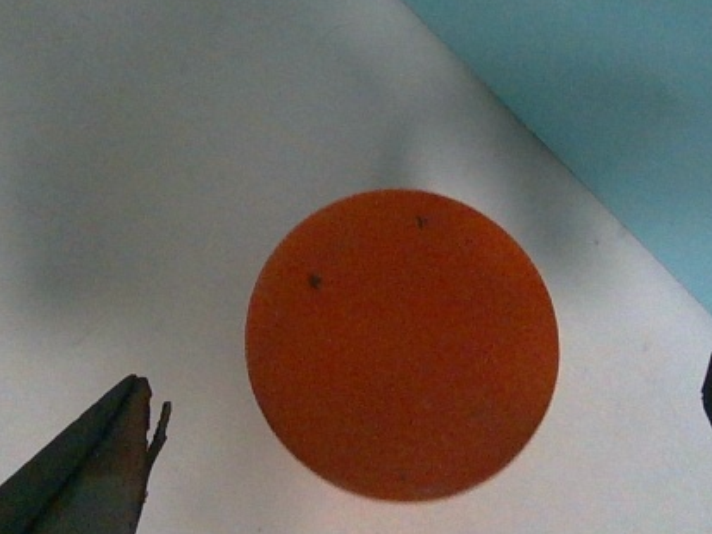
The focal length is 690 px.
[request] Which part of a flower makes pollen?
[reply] The anther, on the stamen.
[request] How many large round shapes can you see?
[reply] Just one.
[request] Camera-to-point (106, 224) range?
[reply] Approx. 18.1 centimeters.
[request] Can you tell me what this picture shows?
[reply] A reddish-orange disc with a couple of dark specks sits on a pale grey surface, with a blue area at the top right and dark gripper parts at the lower left and right edges.
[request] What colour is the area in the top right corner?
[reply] The area in the top right corner is light blue, close to turquoise.
